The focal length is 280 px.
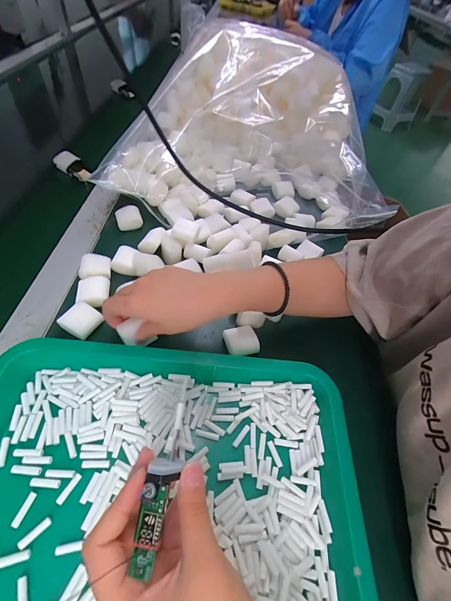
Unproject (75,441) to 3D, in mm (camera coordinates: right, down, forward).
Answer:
(-135, 127, 252)

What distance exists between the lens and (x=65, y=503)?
22.6cm

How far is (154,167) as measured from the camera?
485 millimetres

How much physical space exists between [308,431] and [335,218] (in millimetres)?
356

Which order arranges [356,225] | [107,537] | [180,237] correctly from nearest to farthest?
[107,537], [180,237], [356,225]

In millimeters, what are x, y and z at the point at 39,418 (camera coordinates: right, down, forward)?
(-173, 110, 261)

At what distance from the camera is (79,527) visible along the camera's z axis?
8.56 inches

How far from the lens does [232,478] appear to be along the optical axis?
0.25 meters

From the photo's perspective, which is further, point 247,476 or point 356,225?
point 356,225

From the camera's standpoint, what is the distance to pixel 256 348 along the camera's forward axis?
0.32 m

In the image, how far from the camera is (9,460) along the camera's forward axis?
240mm

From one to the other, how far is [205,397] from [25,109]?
1199 millimetres

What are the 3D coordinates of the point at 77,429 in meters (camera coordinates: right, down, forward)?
(-0.136, 0.118, 0.258)

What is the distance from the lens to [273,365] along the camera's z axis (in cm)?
28.7

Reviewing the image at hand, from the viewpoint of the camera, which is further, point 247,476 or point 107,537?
point 247,476

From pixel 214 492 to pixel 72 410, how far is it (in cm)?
15.2

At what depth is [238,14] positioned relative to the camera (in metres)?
1.55

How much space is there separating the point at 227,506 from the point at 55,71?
167.5 centimetres

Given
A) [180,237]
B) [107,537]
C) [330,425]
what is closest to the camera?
[107,537]

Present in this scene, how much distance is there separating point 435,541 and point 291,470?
0.10m

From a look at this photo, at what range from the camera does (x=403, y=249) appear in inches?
10.22

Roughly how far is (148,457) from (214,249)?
0.29 m

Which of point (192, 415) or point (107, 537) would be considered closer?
point (107, 537)
